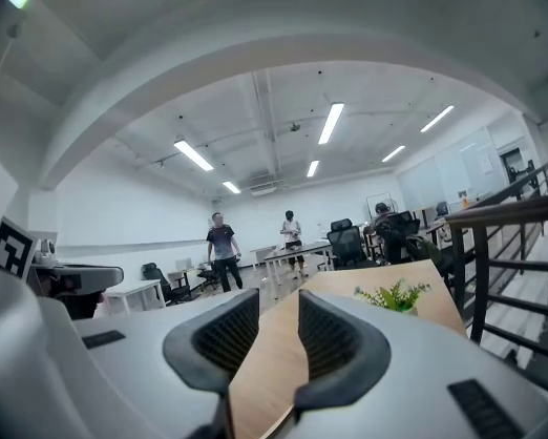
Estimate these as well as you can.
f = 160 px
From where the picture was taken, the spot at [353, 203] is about 5.46 meters away.
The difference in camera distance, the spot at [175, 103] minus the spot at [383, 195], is -3.48 meters.
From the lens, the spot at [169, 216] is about 3.67 meters away.
